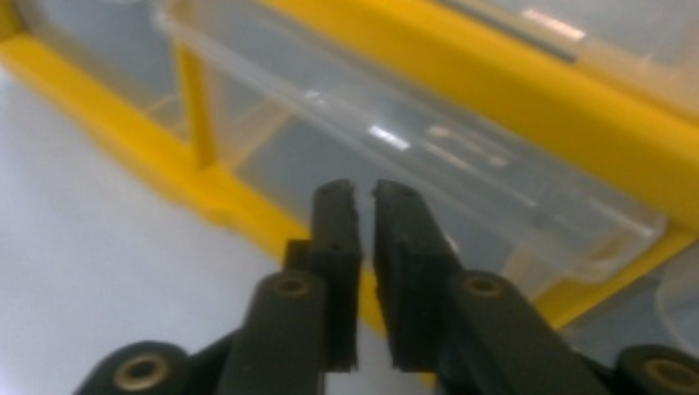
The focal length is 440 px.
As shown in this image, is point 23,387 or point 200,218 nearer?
point 23,387

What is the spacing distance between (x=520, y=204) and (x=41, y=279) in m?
0.16

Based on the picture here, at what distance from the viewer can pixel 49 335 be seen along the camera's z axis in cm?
14.5

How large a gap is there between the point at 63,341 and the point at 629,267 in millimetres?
165

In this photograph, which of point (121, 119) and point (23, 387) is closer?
point (23, 387)

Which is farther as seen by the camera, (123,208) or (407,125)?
(123,208)

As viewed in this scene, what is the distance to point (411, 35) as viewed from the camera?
74mm

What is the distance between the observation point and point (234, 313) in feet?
0.52

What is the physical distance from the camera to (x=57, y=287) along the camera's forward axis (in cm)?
15.4

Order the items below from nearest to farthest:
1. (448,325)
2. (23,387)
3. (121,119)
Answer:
(448,325) < (23,387) < (121,119)

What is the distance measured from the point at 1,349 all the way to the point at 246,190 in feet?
0.32

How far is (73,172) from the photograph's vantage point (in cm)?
18.1

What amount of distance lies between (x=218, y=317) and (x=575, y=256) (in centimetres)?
12.1

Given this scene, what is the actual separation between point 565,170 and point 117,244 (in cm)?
15.8

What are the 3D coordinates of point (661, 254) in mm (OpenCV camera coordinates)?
(52, 10, 77)

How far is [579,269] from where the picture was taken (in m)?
0.08

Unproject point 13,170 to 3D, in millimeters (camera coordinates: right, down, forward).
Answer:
(-143, -12, 177)

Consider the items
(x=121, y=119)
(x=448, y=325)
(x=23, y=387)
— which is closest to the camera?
(x=448, y=325)

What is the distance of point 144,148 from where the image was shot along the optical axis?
0.542 feet

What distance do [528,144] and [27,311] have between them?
16.8 centimetres

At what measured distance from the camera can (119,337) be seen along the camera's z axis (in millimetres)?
148

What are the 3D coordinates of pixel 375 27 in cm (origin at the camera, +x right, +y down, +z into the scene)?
(0.5, -3.0, 7.7)

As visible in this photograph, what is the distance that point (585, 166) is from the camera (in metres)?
0.07
